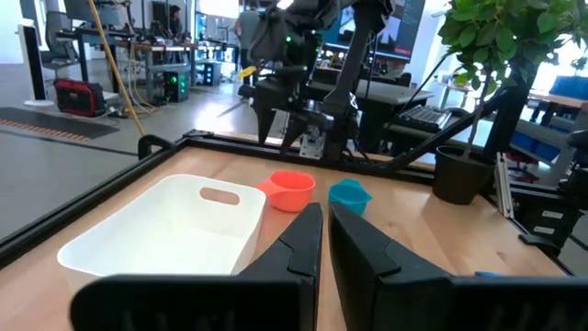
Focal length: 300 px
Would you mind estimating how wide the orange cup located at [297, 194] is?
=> 8.6 cm
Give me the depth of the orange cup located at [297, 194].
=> 49.3 cm
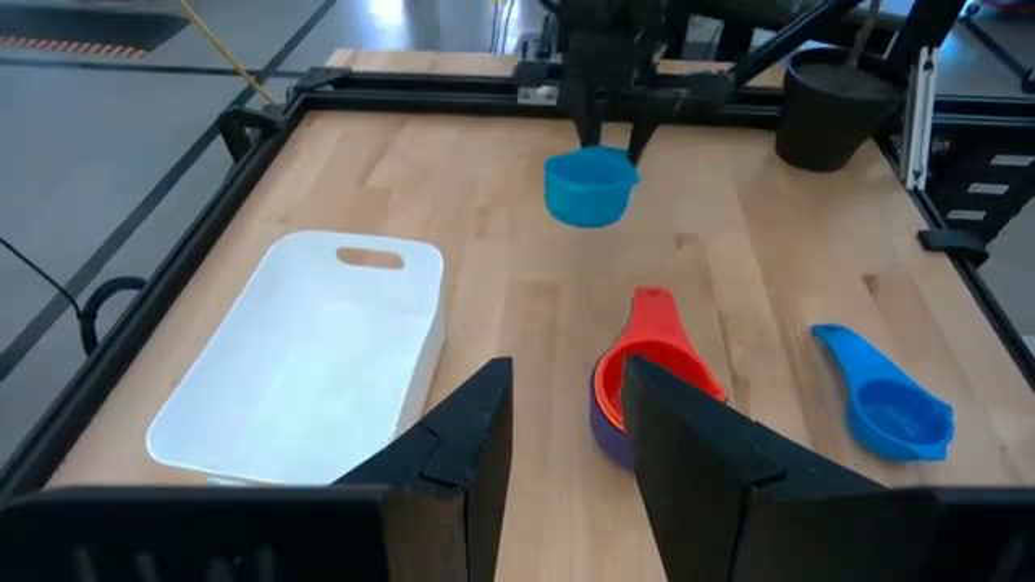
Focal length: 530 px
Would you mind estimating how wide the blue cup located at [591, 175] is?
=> 7.0 cm
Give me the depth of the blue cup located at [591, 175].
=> 43.2 cm
